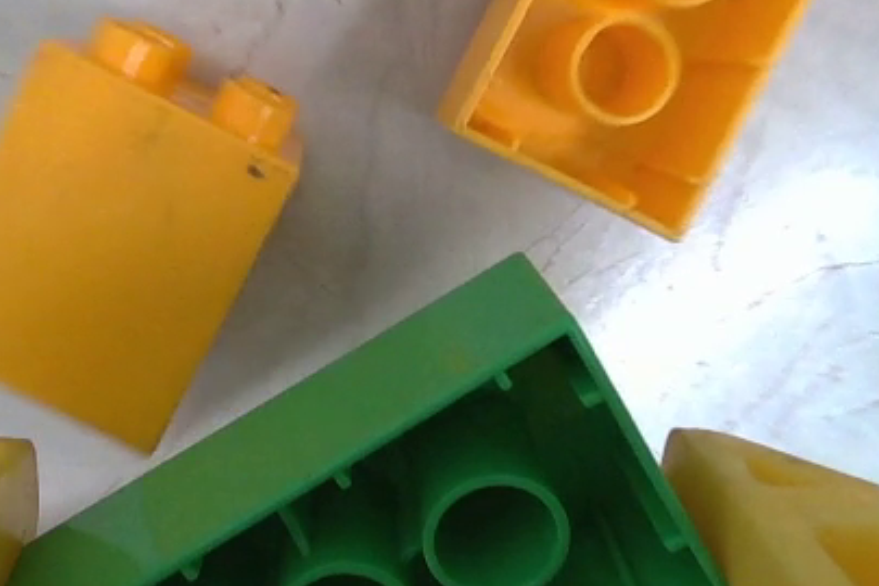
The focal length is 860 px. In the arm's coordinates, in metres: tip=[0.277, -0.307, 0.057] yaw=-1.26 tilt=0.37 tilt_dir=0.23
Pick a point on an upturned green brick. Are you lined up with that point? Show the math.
Upturned green brick: pixel (374, 515)
Spot straight below the gripper: (346, 490)
Gap right in the image: about 0.002 m
Gap up in the image: about 0.003 m
Image right, in the arm's axes = (cos(yaw), sin(yaw)) = (cos(-1.26), sin(-1.26)) = (0.306, -0.952)
Image up, in the arm's axes = (-sin(yaw), cos(yaw)) = (0.952, 0.306)
Move = gap right * image right + gap up * image up = 0.002 * (0.306, -0.952) + 0.003 * (0.952, 0.306) = (0.003, -0.001) m
Target = tip + move = (0.277, -0.307) + (0.003, -0.001) = (0.280, -0.308) m
Length of the move = sqrt(0.003^2 + (-0.001)^2) = 0.003 m
Lined up (within 0.02 m)? 0.003 < 0.02, so yes
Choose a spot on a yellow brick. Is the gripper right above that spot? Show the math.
Yellow brick: pixel (103, 241)
Spot straight below the gripper: (346, 490)
Gap right in the image: about -0.027 m
Gap up in the image: about 0.028 m
Image right, in the arm's axes = (cos(yaw), sin(yaw)) = (cos(-1.26), sin(-1.26)) = (0.306, -0.952)
Image up, in the arm's axes = (-sin(yaw), cos(yaw)) = (0.952, 0.306)
Move = gap right * image right + gap up * image up = -0.027 * (0.306, -0.952) + 0.028 * (0.952, 0.306) = (0.018, 0.034) m
Target = tip + move = (0.277, -0.307) + (0.018, 0.034) = (0.295, -0.273) m
Length of the move = sqrt(0.018^2 + 0.034^2) = 0.038 m
Lined up (within 0.02 m)? 0.038 >= 0.02, so no
